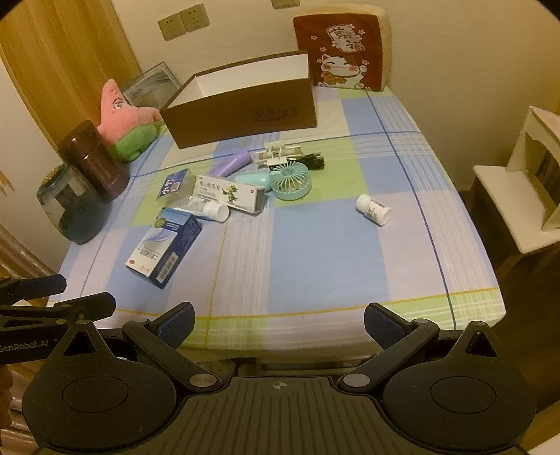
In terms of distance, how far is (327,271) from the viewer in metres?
0.324

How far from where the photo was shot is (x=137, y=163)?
61.2 centimetres

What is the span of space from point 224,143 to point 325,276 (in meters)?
0.402

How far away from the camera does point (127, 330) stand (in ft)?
0.250

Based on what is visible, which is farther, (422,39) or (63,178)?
(422,39)

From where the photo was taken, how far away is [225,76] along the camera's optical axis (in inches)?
25.12

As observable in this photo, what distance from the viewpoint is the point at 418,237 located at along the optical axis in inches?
12.69

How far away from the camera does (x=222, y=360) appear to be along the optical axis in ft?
0.994

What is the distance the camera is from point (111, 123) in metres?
0.531

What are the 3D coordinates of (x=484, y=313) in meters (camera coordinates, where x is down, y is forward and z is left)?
(0.086, 0.237, -0.249)

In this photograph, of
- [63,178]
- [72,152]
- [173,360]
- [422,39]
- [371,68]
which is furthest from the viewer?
[422,39]

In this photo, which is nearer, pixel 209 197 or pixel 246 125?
pixel 209 197

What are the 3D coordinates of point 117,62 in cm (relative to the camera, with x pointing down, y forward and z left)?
(-59.4, 58.3, 53.5)

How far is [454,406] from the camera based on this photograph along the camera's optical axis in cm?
4.0

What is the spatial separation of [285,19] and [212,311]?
0.852 metres

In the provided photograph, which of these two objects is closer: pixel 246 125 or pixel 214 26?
pixel 246 125

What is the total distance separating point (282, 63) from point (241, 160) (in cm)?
36.6

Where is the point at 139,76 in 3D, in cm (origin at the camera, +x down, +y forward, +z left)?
(-55.6, 65.3, 46.8)

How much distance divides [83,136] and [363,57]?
0.687 m

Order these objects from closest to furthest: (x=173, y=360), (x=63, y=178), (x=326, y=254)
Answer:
(x=173, y=360)
(x=326, y=254)
(x=63, y=178)

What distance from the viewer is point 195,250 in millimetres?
390

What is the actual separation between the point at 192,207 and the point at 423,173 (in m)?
0.403

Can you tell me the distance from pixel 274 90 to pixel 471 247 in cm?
44.1
